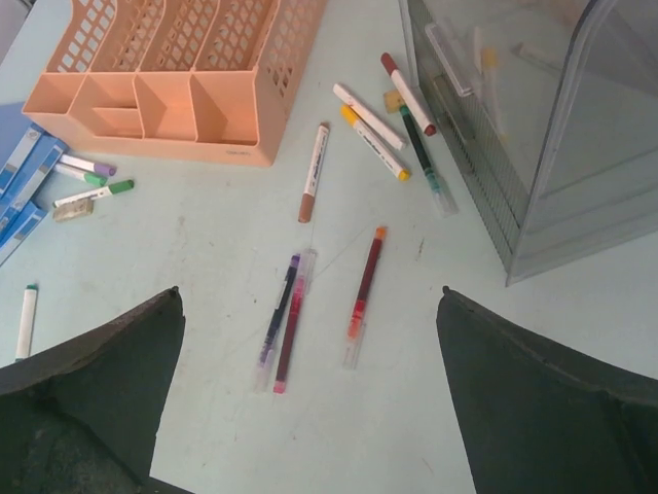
The actual distance between the point at (356, 42) and the point at (490, 274) is close to 33.4 centimeters.
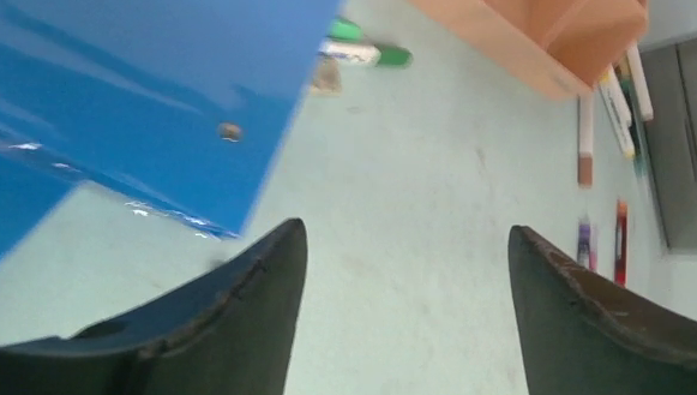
The actual distance between the point at (546, 359) and the point at (102, 303) is close to 18.6 centimeters.
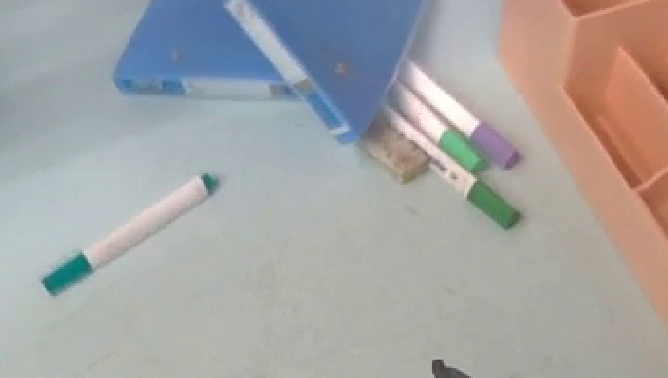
The actual distance between the point at (419, 355) and the point at (145, 258) is close to 17.2 centimeters.
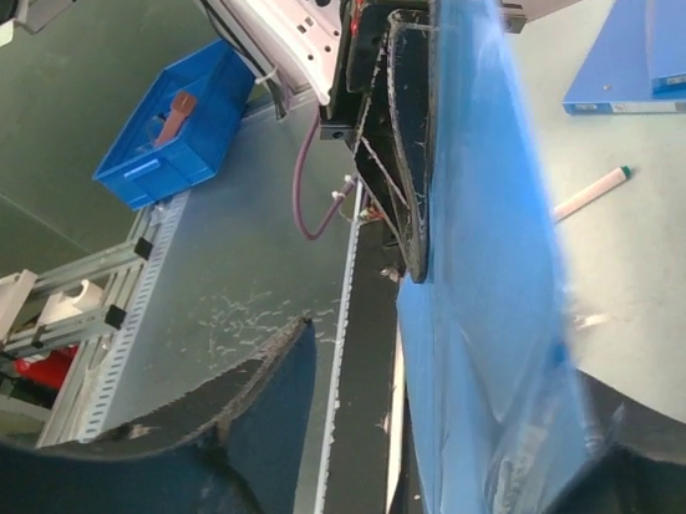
The actual distance between the point at (153, 234) and the point at (357, 377) is close to 52.6 centimeters.
